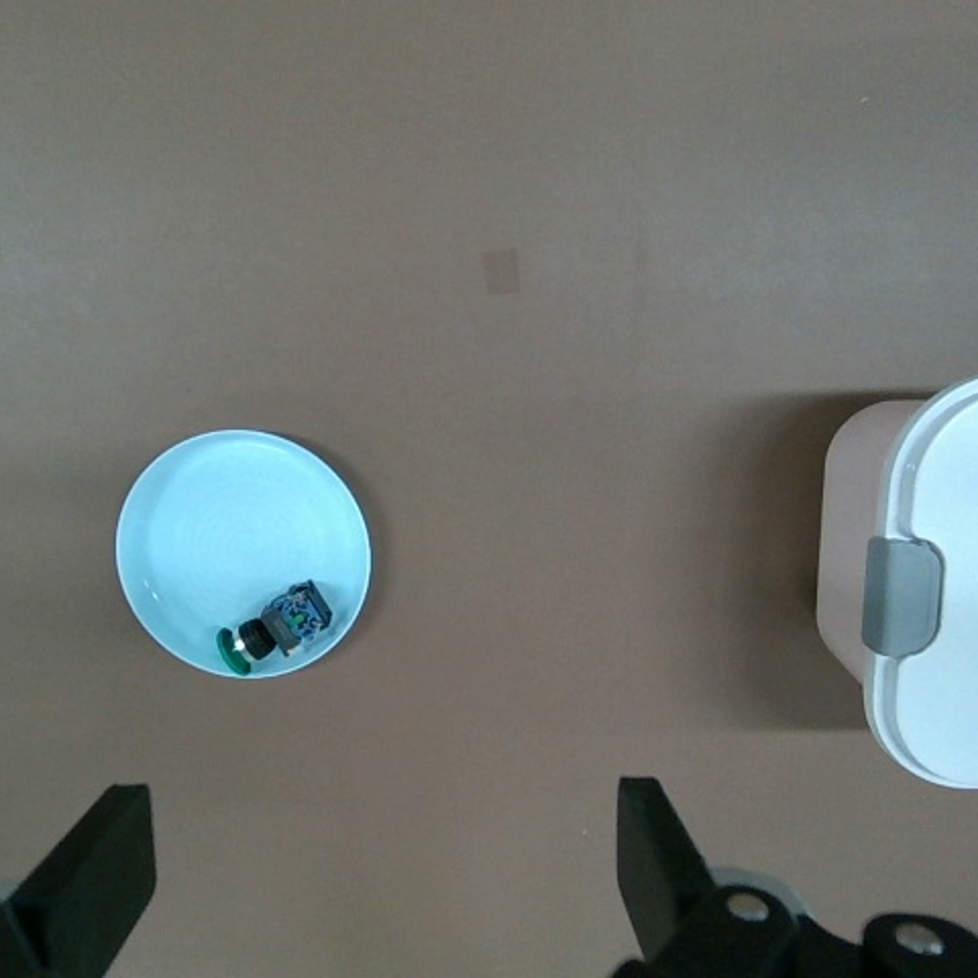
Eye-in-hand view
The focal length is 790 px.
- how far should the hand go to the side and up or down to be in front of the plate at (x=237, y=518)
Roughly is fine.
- Left 139mm / up 11mm
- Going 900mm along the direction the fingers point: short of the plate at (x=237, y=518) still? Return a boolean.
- False
